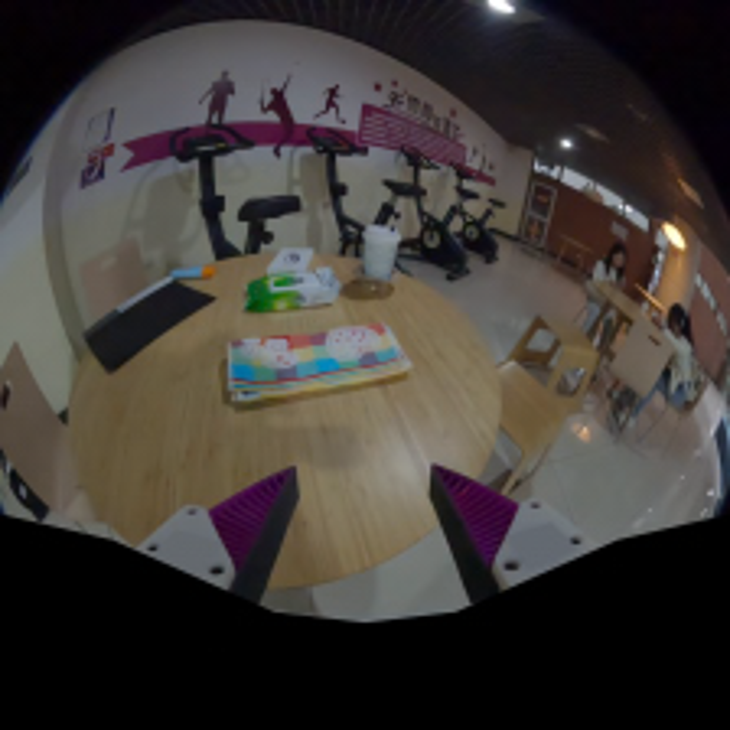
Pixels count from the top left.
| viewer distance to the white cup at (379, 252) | 0.628 m. |
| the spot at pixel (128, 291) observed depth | 1.014 m. |
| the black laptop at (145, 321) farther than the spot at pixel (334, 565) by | 0.273 m. |
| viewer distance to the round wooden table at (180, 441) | 0.303 m. |
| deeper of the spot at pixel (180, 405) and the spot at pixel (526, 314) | The spot at pixel (526, 314). |
